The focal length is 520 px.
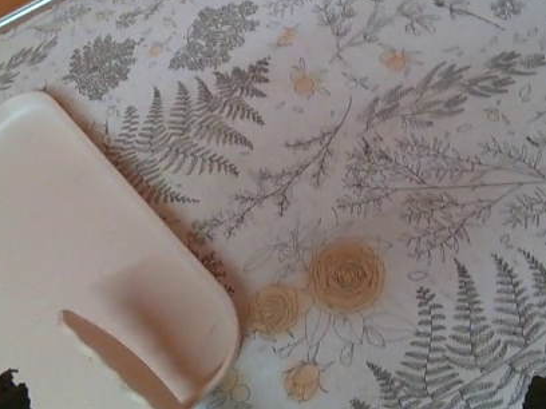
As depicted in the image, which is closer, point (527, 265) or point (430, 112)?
point (527, 265)

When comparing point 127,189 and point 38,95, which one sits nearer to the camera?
point 127,189

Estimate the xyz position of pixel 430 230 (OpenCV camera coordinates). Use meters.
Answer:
(0.080, 0.013, 0.267)

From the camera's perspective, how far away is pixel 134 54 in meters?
0.39

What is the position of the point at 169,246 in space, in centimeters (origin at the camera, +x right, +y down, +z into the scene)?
(-5.9, 2.4, 29.7)

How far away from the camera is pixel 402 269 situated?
0.26 m

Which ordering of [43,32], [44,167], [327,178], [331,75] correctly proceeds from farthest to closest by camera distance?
1. [43,32]
2. [44,167]
3. [331,75]
4. [327,178]

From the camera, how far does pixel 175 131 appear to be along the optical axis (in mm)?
341

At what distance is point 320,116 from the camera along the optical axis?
0.32 m

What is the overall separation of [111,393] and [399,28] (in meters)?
0.27

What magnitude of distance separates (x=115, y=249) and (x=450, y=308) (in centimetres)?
18.9

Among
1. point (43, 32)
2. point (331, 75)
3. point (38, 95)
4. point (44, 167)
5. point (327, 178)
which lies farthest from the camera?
point (43, 32)

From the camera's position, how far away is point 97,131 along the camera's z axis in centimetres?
35.9

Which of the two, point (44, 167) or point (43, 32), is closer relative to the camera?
point (44, 167)

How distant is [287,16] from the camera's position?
0.36 m

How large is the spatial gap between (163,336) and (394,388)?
12.1 cm

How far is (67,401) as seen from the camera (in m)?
0.27

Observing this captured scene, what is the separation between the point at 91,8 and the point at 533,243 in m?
0.37

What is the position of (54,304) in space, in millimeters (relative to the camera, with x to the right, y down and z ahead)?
(-128, 58, 300)

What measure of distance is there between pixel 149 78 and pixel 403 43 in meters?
0.17

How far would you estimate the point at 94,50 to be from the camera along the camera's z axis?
0.40 meters

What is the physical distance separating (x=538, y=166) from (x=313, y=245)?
0.12 m

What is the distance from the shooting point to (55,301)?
0.30 meters
